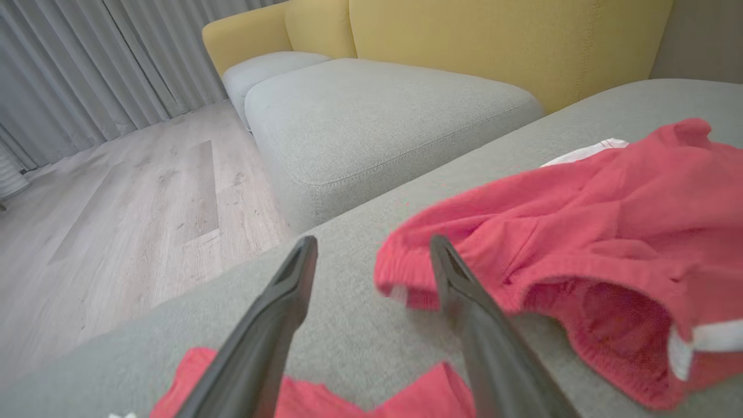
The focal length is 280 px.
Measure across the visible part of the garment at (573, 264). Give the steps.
Real size ~ 14.2 cm
Edges: (542, 166), (612, 383)
Size in the image = sqrt((612 - 542)**2 + (383 - 166)**2) = 228 px
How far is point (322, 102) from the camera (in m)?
0.706
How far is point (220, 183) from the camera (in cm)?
134.6
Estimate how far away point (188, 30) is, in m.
2.569
